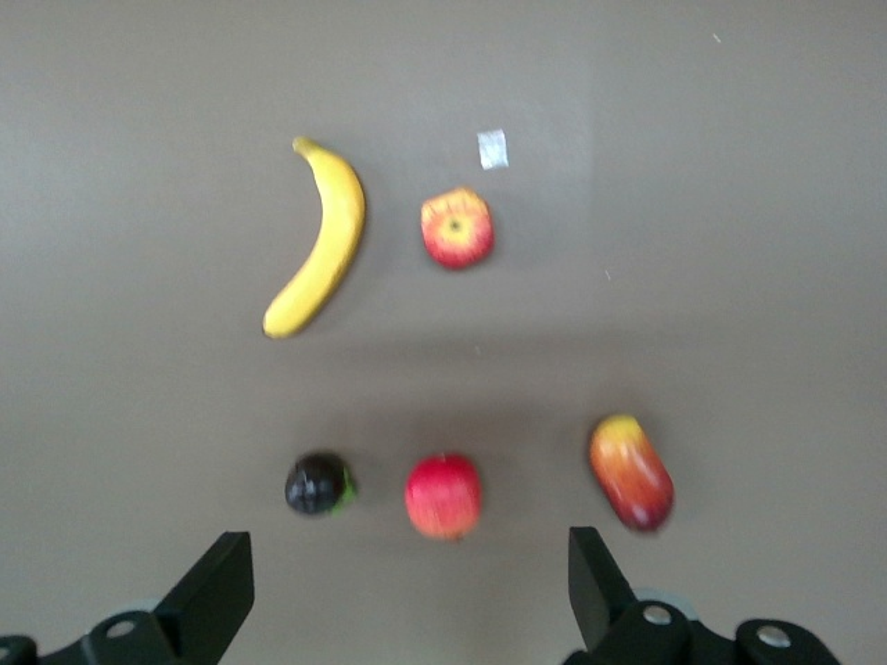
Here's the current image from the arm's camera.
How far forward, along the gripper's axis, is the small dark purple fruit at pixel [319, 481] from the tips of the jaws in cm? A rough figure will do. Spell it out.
thirty-five centimetres

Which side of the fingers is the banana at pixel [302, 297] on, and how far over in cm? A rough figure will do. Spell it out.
left: thirteen centimetres

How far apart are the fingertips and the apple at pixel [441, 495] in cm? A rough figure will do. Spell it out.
thirty-five centimetres

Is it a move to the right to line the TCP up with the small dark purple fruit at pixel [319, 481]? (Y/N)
N

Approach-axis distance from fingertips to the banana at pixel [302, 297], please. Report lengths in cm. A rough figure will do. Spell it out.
thirty-five centimetres

